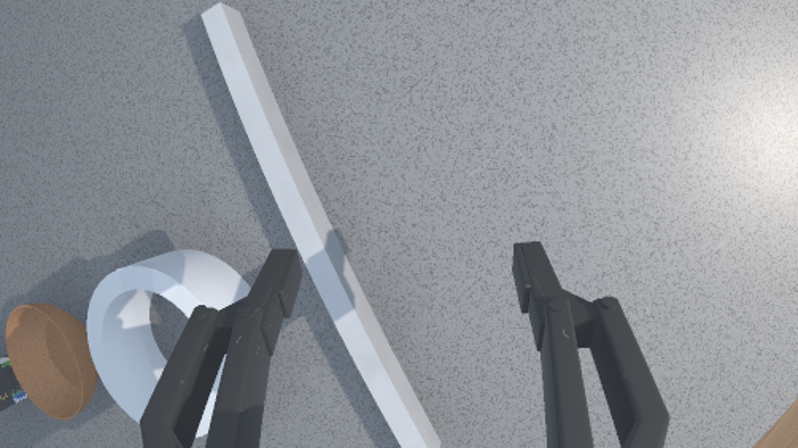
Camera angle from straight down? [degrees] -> 14
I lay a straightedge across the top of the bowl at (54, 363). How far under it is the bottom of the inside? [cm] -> 3.1
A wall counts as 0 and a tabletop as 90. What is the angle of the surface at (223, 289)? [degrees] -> 0
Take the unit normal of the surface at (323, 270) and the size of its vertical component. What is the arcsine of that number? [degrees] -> 89
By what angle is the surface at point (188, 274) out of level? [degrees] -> 90
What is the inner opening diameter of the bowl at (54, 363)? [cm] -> 8.1
